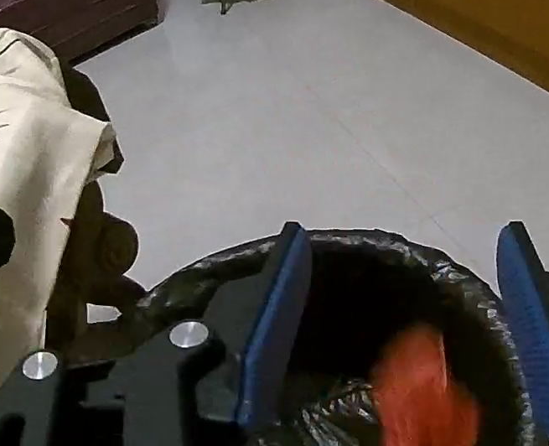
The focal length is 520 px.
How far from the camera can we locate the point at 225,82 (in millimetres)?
1485

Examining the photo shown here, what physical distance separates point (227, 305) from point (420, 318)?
0.23m

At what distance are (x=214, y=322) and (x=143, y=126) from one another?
138.4 centimetres

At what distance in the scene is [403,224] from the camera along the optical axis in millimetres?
971

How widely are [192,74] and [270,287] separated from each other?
1555 mm

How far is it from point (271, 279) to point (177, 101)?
1.43m

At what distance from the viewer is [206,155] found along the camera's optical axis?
4.098 ft

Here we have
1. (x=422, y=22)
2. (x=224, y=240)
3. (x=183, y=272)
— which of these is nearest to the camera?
(x=183, y=272)

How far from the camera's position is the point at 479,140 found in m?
1.08

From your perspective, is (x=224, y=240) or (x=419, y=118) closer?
(x=224, y=240)

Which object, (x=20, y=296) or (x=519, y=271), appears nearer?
(x=519, y=271)

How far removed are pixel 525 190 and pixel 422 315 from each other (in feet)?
2.55

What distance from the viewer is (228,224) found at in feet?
3.51

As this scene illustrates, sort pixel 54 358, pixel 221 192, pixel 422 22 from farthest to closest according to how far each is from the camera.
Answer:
1. pixel 422 22
2. pixel 221 192
3. pixel 54 358

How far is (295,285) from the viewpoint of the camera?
10.8 centimetres

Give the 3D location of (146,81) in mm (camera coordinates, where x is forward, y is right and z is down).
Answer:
(1588, -424, -427)

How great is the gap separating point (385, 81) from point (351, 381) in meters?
1.10

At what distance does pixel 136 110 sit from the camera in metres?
1.47

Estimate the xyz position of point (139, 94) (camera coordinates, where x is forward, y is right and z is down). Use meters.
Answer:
(1.539, -0.430, -0.374)

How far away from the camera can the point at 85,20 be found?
66.84 inches

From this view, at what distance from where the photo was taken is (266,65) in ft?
4.97

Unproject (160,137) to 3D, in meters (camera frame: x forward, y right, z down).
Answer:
(1.349, -0.308, -0.215)

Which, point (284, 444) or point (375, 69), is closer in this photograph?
point (284, 444)
